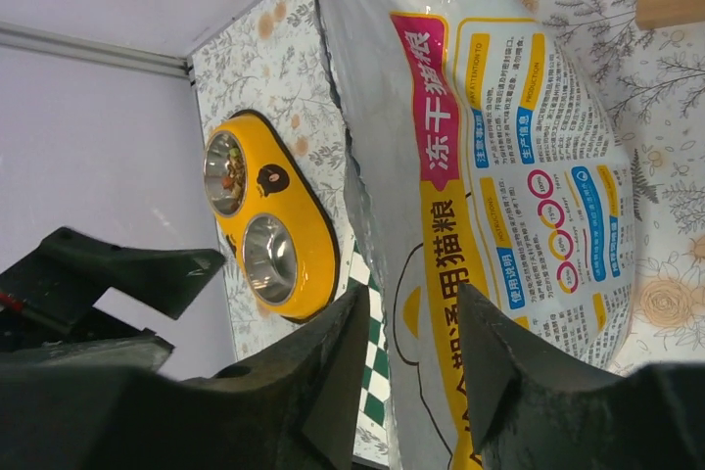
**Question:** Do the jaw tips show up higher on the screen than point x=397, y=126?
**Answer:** No.

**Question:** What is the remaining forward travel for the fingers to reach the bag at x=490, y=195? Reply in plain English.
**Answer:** Projected onto the approach axis, the distance from the fingertips to the bag comes to 8 cm.

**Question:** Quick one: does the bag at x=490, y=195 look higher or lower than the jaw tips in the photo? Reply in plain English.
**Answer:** In the photo, the bag at x=490, y=195 appears higher than the jaw tips.

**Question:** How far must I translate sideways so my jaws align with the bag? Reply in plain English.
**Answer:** Measured sideways from the fingers, the position of the bag is 4 cm to the right.

